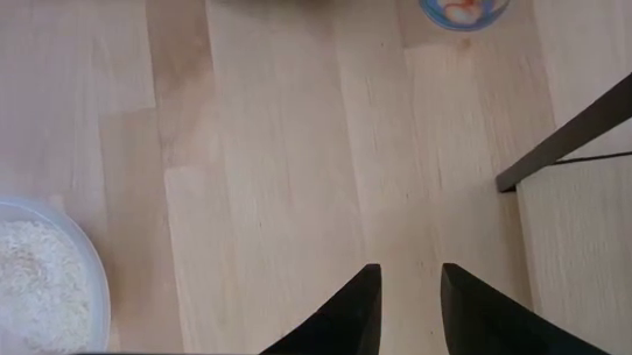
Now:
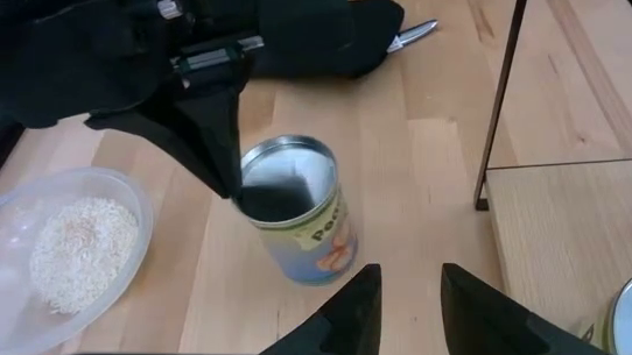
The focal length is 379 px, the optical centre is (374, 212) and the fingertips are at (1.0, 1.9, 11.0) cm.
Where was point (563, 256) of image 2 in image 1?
[608, 296]
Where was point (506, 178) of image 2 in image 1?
[546, 182]
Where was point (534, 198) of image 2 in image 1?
[580, 210]
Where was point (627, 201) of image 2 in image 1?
out of view
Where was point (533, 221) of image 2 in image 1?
[577, 248]
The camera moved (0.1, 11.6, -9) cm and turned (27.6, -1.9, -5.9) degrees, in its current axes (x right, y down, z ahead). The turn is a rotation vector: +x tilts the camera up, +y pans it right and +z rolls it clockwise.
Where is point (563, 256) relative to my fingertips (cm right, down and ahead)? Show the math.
Match in image 1: (608, 296)
Lens distortion: small
Corrected for the turn = (608, 296) rotated by (-27.6, 1.9, 5.9) degrees = (676, 574)
Disparity in y = 574 - 256 = 318 px
Pixels from centre = 574 - 212 = 362 px
Depth = (focal length * move down - pixels from centre * move ahead) / disparity = (379 * 11.6 - 362 * (-9)) / 318 = (4396.4 - (-3258)) / 318 = 7654.4 / 318 = 24.1 cm
Right of the camera ≈ 12.2 cm
Down from the camera ≈ 2.8 cm
From the fingertips = (right, down, depth) - fingertips = (12.2, 2.8, 24.1) - (1.0, 1.9, 11.0) = (11.2, 0.9, 13.1) cm
Is that point where the fingertips would close? no
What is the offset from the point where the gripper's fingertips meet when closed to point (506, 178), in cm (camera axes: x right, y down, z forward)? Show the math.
Match in image 1: (546, 182)
Lens distortion: small
Corrected for the turn = (546, 182) rotated by (-27.6, 1.9, 5.9) degrees = (571, 396)
Disparity in y = 396 - 178 = 218 px
Pixels from centre = 396 - 212 = 184 px
Depth = (focal length * move down - pixels from centre * move ahead) / disparity = (379 * 11.6 - 184 * (-9)) / 218 = (4396.4 - (-1656)) / 218 = 6052.4 / 218 = 27.8 cm
Right of the camera = (x - centre x) * depth / focal length = (506 - 374) * 27.8 / 379 = 9.7 cm
Down from the camera = (y - centre y) * depth / focal length = (178 - 212) * 27.8 / 379 = -2.5 cm
From the fingertips = (right, down, depth) - fingertips = (9.7, -2.5, 27.8) - (1.0, 1.9, 11.0) = (8.7, -4.4, 16.8) cm
Is that point where the fingertips would close? no
